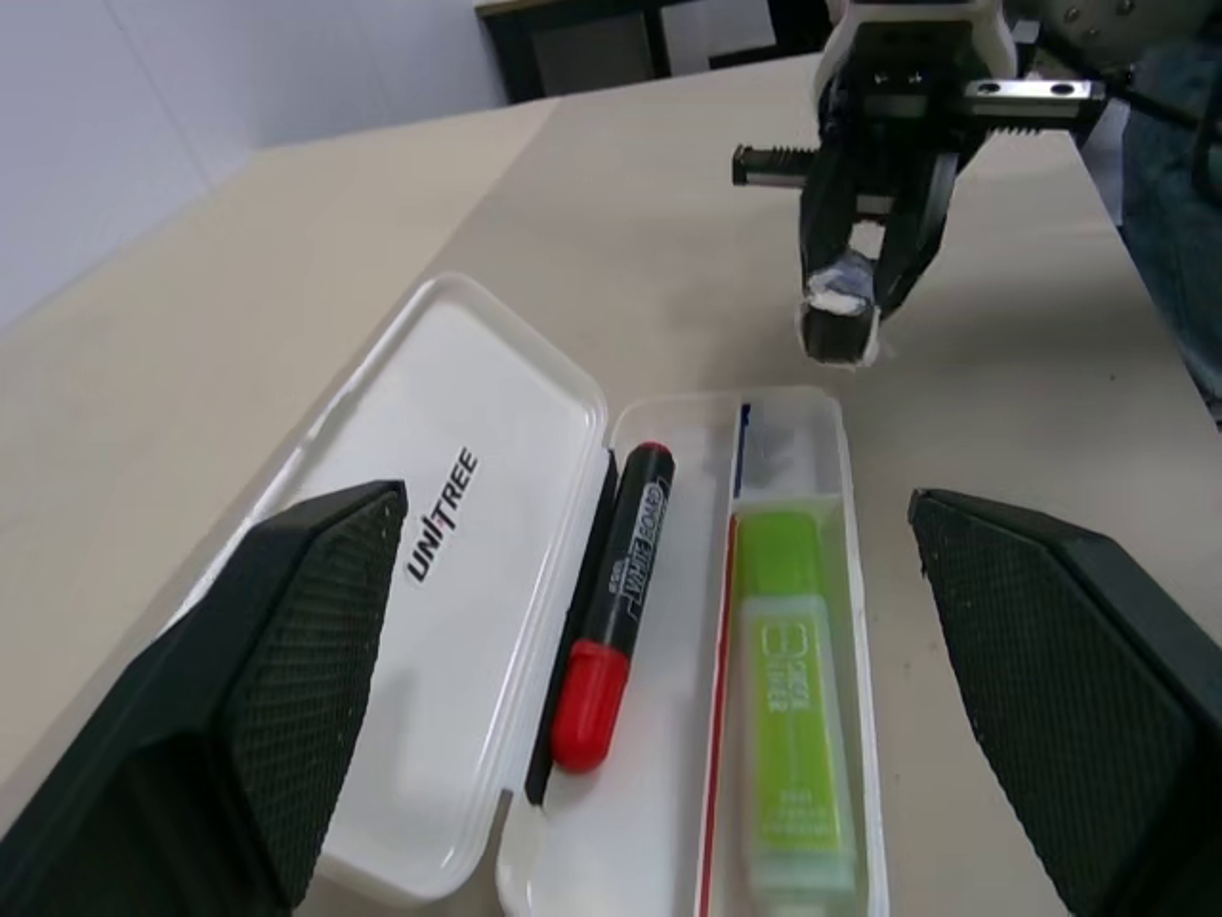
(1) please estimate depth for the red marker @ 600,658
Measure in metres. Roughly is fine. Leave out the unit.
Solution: 0.21
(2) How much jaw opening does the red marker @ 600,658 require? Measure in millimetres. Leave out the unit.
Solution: 15
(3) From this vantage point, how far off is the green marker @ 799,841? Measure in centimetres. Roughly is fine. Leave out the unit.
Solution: 17
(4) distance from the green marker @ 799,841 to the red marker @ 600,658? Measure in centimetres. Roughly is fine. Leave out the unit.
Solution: 7
